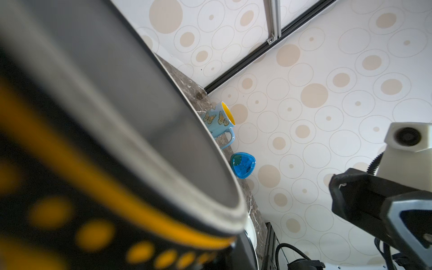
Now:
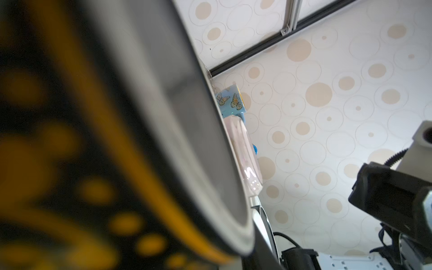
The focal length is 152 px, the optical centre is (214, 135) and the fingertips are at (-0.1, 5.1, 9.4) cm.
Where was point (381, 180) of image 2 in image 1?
[360, 187]
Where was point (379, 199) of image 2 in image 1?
[361, 208]
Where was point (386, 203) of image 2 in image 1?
[368, 211]
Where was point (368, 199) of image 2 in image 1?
[349, 208]
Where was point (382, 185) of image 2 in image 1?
[362, 192]
